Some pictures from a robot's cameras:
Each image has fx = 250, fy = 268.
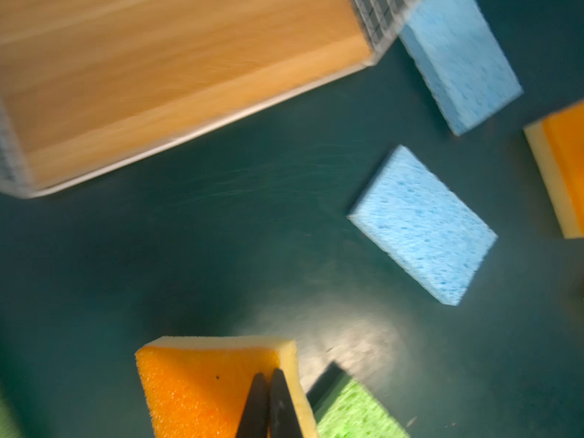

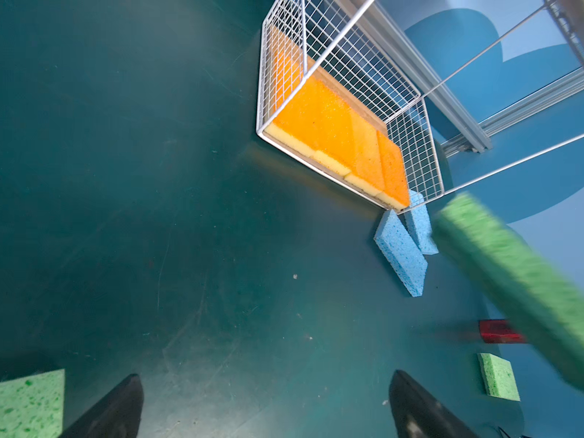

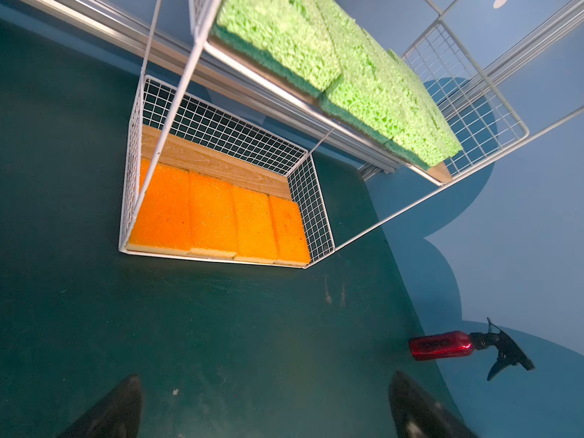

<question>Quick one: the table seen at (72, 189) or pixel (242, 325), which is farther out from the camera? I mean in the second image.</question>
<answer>Pixel (242, 325).</answer>
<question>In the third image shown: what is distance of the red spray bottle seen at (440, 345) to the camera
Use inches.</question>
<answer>Approximately 20.8 inches.</answer>
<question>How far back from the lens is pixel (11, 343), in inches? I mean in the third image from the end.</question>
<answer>Approximately 5.9 inches.</answer>
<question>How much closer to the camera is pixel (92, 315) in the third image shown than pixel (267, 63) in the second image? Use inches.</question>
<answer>4.2 inches.</answer>
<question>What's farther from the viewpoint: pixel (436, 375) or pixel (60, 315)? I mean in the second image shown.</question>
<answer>Pixel (436, 375).</answer>
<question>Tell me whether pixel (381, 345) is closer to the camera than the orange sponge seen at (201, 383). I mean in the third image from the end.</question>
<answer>No.</answer>
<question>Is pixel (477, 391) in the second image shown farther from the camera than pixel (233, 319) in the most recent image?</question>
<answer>Yes.</answer>
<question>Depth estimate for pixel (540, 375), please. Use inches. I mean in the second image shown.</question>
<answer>Approximately 22.4 inches.</answer>
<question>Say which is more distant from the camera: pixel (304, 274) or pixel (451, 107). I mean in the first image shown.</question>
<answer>Pixel (451, 107).</answer>
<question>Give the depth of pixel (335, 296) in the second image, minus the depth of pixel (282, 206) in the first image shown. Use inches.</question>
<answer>3.2 inches.</answer>
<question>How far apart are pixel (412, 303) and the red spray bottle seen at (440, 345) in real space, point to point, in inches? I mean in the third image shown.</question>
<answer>Approximately 6.5 inches.</answer>
